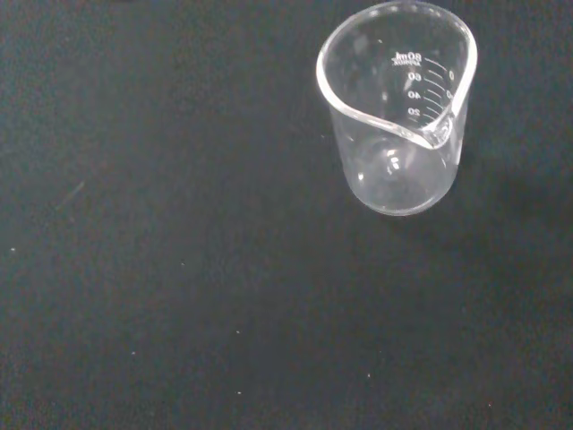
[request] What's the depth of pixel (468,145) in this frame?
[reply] 257 mm
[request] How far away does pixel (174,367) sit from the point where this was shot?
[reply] 238 mm
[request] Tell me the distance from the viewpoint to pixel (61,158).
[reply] 301 mm
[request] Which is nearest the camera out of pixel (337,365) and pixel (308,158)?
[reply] Pixel (337,365)
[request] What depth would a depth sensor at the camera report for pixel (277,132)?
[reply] 282 mm
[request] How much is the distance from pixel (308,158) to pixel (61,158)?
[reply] 137 mm
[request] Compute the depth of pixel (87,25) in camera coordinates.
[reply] 343 mm
